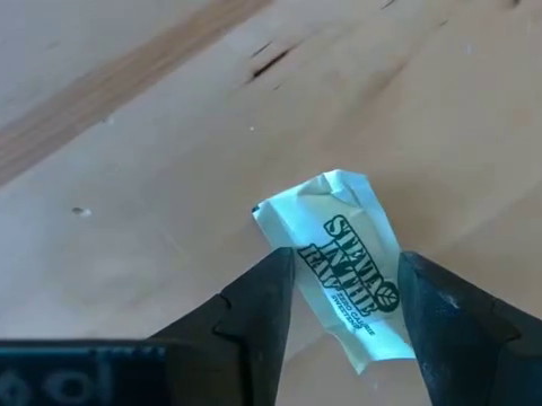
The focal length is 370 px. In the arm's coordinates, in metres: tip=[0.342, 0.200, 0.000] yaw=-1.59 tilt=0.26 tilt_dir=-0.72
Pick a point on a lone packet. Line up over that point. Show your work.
Lone packet: at (341, 265)
Spot straight below the gripper: (350, 270)
Gap right in the image ≈ -0.004 m
Gap up in the image ≈ 0.003 m
Image right, in the arm's axes = (cos(yaw), sin(yaw)) = (cos(-1.59), sin(-1.59)) = (-0.019, -1.000)
Image up, in the arm's axes = (-sin(yaw), cos(yaw)) = (1.000, -0.019)
Move = gap right · image right + gap up · image up = -0.004 · (-0.019, -1.000) + 0.003 · (1.000, -0.019) = (0.003, 0.004) m
Goal = tip + move = (0.342, 0.200) + (0.003, 0.004) = (0.345, 0.204) m
Length of the move = √(0.003² + 0.004²) = 0.005 m
Lined up before moving (within 0.02 m)? 0.005 < 0.02, so yes
